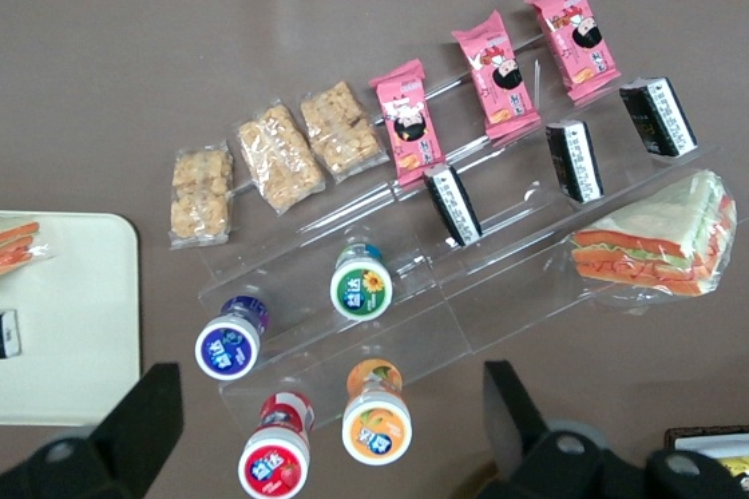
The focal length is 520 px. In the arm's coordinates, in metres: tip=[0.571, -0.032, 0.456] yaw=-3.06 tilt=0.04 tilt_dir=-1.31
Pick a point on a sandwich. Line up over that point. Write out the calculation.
Sandwich: pixel (668, 241)
Going straight down, the gripper lands at: (366, 199)
Error right in the image ~ 0.226 m
Error up in the image ~ -0.009 m
Image right, in the arm's axes = (cos(yaw), sin(yaw)) = (cos(-3.06), sin(-3.06)) = (-0.997, -0.082)
Image up, in the arm's axes = (-sin(yaw), cos(yaw)) = (0.082, -0.997)
Move = error right * image right + error up * image up = 0.226 * (-0.997, -0.082) + (-0.009) * (0.082, -0.997) = (-0.226, -0.010) m
New position = tip + move = (0.571, -0.032) + (-0.226, -0.010) = (0.345, -0.042) m
Length of the move = sqrt((-0.226)**2 + (-0.010)**2) = 0.226 m
Already lined up (within 0.02 m)? 0.226 >= 0.02, so no
